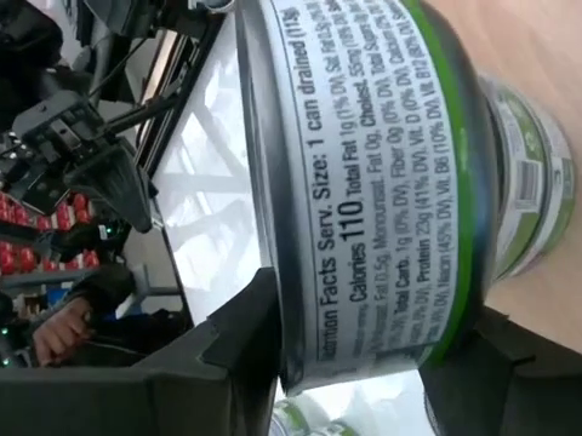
How much distance separates the camera from the surface at x=474, y=42? Answer: 6.2 in
depth from camera for the surface at x=78, y=165 Answer: 14.0 in
So how far away from us is the surface at x=52, y=350 in this picture? Answer: 33.1 in
